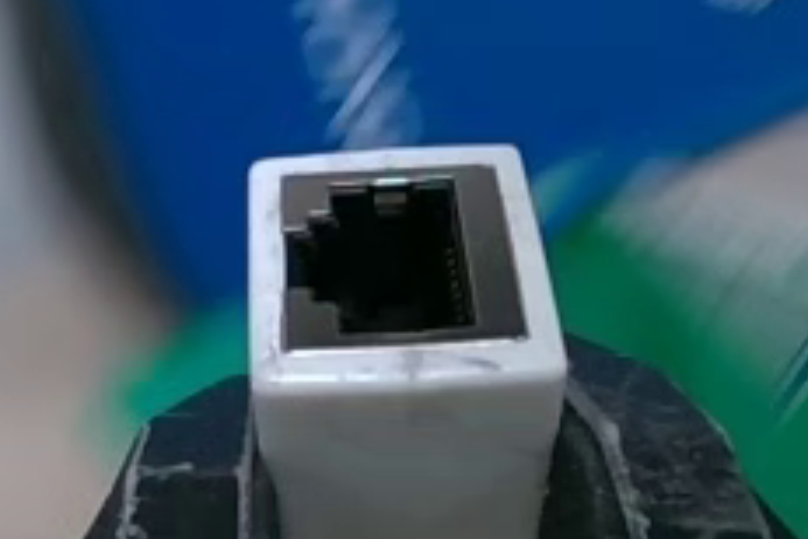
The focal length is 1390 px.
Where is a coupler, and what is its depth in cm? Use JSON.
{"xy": [407, 397], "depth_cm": 7.9}
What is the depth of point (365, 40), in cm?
39.2
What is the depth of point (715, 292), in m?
0.245
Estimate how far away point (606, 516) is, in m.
0.071
